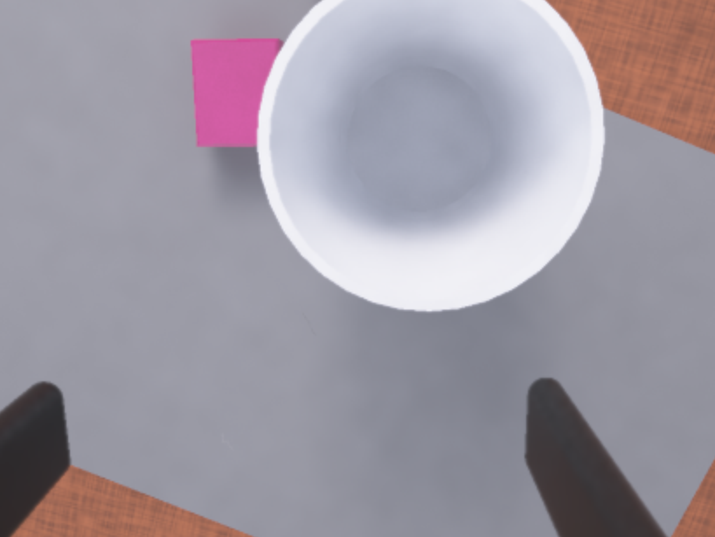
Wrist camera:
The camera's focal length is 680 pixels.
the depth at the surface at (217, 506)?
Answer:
30.4 centimetres
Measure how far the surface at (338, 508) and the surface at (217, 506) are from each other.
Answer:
5.4 centimetres
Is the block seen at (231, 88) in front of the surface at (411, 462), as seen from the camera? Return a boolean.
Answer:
true
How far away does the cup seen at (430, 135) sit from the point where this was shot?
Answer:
26.3 centimetres
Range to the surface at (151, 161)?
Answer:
27.6 centimetres
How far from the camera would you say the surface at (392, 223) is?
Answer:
24.8 centimetres
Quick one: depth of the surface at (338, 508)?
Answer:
30.0 centimetres
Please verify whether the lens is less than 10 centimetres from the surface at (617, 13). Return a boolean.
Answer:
false
